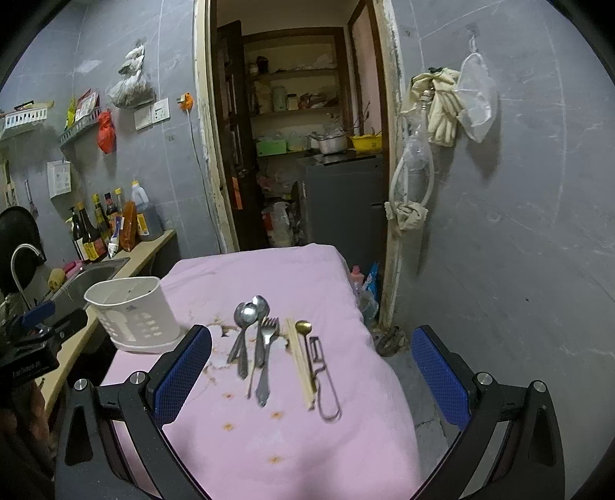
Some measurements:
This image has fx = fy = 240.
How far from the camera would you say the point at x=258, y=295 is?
457 millimeters.

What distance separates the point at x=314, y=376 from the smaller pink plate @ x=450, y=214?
Smaller pink plate not visible.

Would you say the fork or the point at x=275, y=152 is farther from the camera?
The point at x=275, y=152.

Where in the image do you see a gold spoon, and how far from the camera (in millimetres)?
x=305, y=335, 381 millimeters

